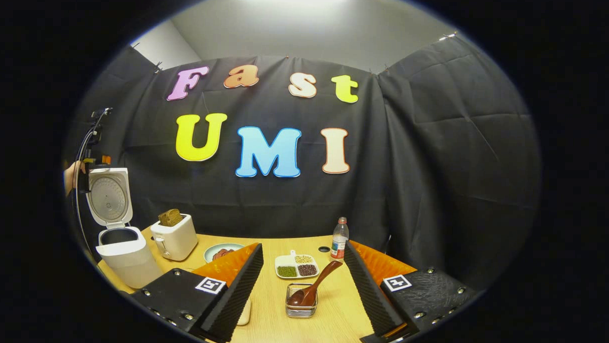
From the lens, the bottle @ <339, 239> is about 20.4 inches away.
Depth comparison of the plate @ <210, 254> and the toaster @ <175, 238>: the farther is the plate.
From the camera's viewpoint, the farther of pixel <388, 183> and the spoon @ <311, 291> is pixel <388, 183>.
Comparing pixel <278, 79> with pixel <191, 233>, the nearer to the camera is pixel <191, 233>.
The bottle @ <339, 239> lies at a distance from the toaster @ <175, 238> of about 24.0 inches.
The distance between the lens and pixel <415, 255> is 22.9 inches.
